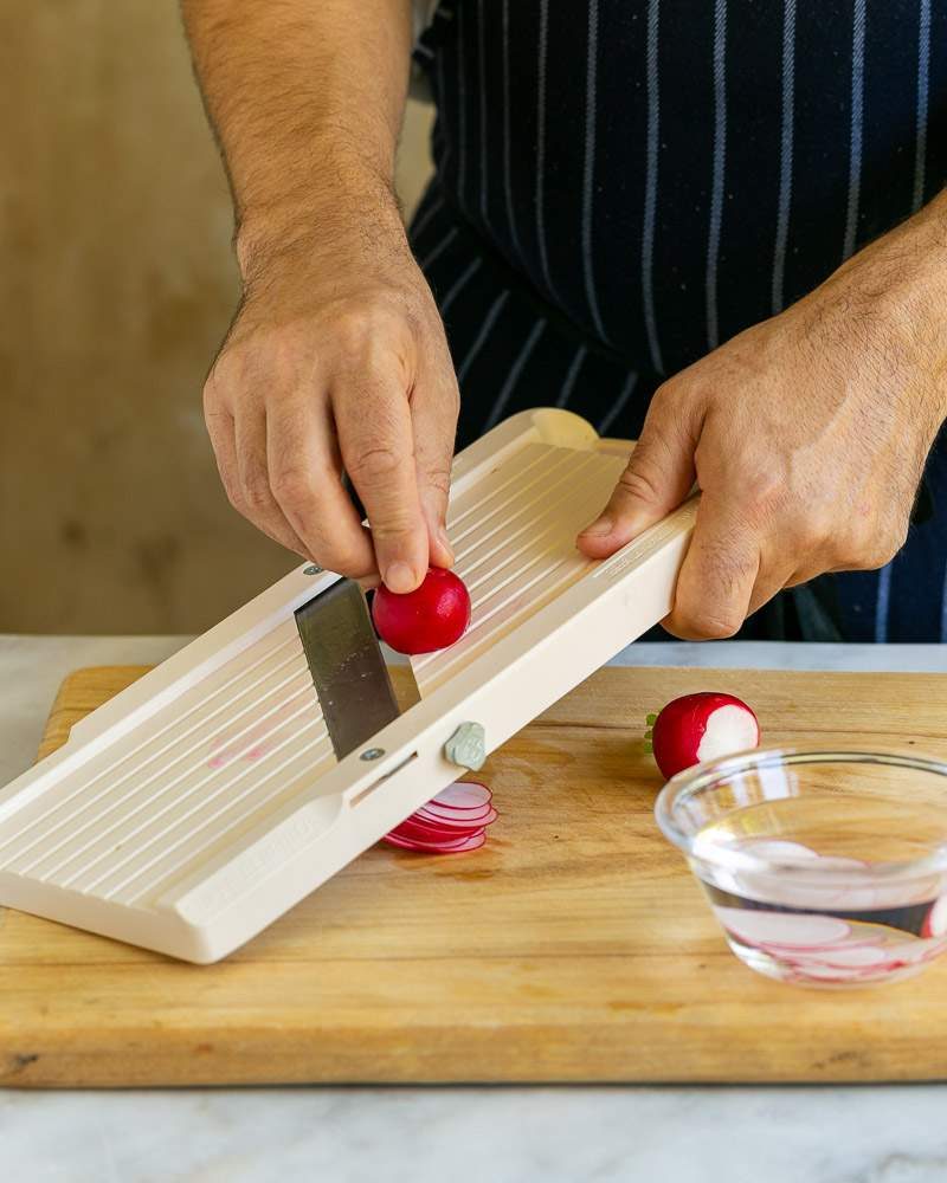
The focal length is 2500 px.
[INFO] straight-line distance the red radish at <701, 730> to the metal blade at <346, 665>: 5.1 in.
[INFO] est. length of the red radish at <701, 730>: 1.5 in.
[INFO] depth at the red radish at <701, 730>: 35.1 in.
